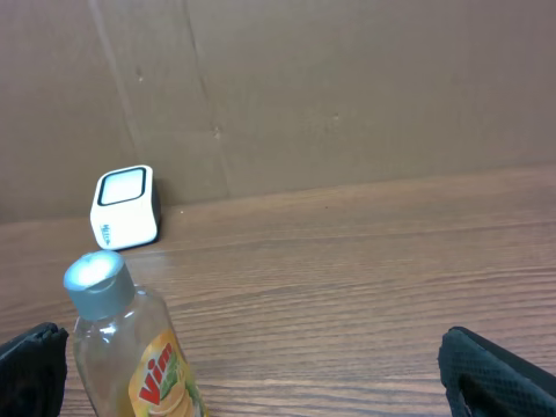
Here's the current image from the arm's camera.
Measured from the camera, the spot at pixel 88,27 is 21.7 in away.
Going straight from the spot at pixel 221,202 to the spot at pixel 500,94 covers 17.8 in.
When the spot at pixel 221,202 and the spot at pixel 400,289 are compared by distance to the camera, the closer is the spot at pixel 400,289.
